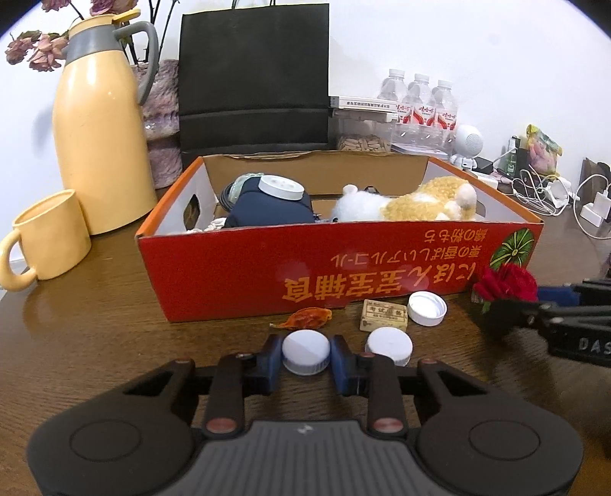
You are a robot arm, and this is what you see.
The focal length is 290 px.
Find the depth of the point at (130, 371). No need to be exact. 0.15 meters
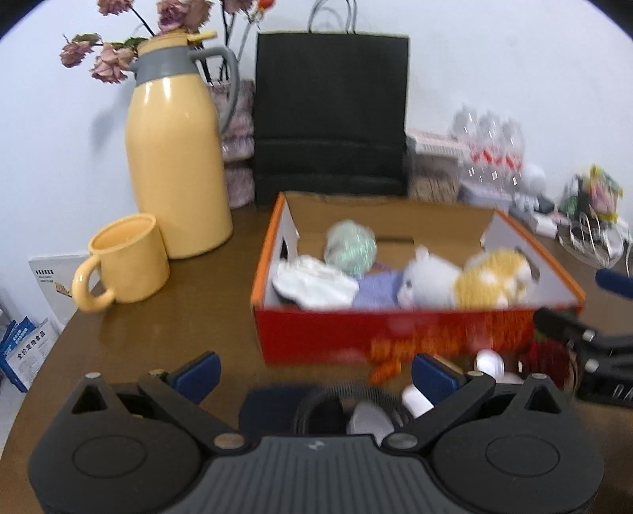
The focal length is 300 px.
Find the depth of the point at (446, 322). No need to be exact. 0.21 meters
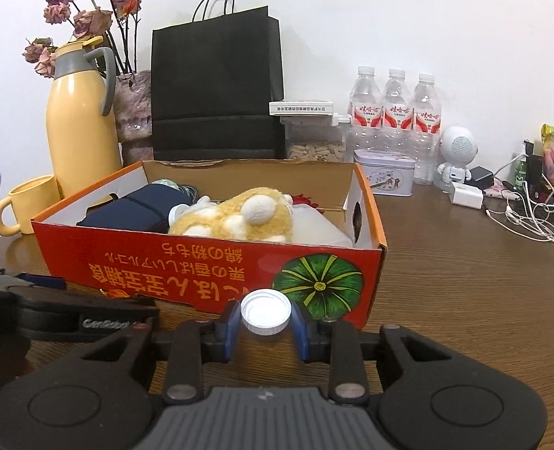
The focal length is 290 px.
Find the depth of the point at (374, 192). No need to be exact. 0.47 meters
